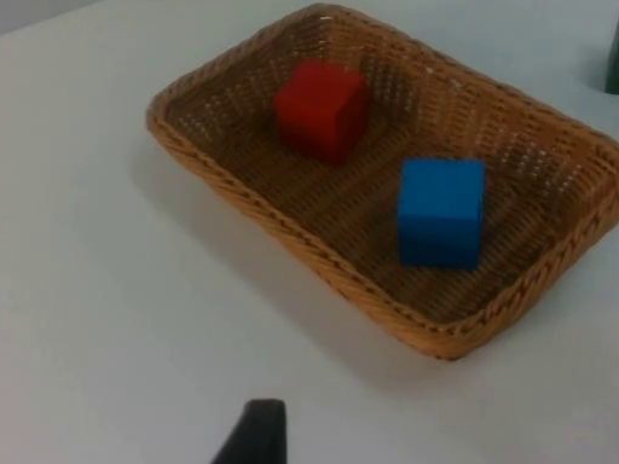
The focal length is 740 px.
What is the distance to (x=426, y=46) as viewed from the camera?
0.555m

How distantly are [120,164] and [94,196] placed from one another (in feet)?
0.118

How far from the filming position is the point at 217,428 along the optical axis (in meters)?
0.430

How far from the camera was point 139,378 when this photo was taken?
454 millimetres

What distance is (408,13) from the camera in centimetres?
69.0

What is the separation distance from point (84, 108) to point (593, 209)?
0.415 metres

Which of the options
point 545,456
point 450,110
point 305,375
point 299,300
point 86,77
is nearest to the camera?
point 545,456

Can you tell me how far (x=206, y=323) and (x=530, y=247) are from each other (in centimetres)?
21.9

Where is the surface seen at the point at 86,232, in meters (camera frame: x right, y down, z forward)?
(-0.161, 0.000, 0.537)

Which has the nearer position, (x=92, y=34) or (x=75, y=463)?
(x=75, y=463)

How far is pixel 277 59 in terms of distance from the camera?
0.584 metres

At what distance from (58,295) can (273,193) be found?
16.4 centimetres

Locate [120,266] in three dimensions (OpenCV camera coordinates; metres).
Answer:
(-0.131, 0.024, 0.515)

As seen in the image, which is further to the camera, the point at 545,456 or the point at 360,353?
the point at 360,353

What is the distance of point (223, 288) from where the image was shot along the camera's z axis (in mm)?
496

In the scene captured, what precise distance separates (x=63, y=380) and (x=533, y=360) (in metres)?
0.287

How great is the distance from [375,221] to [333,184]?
0.048 metres

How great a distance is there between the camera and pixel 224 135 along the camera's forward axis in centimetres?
57.1

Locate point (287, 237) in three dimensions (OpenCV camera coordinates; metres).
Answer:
(-0.013, 0.003, 0.442)

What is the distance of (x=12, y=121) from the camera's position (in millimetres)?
626

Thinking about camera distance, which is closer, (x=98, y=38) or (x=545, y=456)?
(x=545, y=456)

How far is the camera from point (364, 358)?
45.4 centimetres

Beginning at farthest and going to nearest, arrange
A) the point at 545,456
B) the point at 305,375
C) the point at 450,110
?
the point at 450,110 → the point at 305,375 → the point at 545,456
